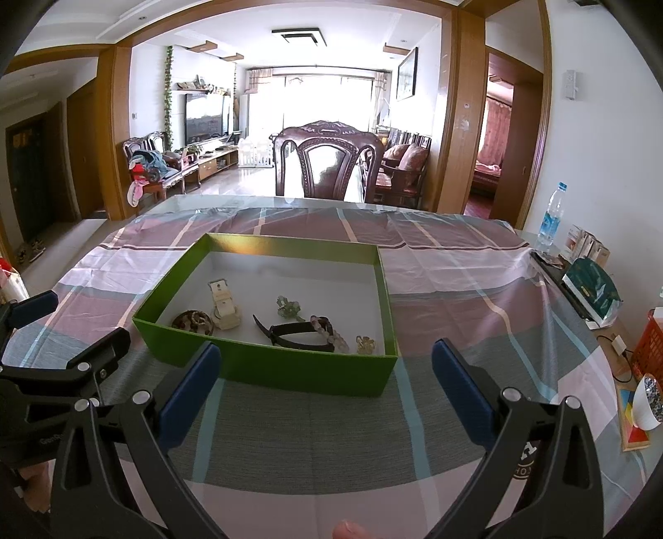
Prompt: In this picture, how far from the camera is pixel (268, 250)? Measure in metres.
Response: about 0.389 m

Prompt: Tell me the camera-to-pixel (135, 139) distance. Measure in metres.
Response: about 2.184 m

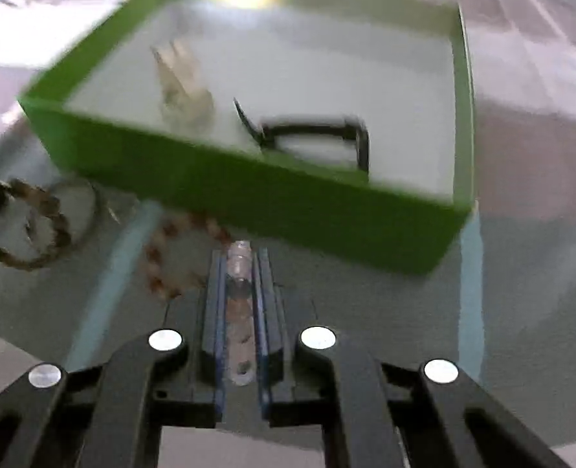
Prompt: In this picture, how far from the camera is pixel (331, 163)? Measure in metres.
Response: about 0.265 m

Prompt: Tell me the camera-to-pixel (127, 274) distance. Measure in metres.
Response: about 0.224 m

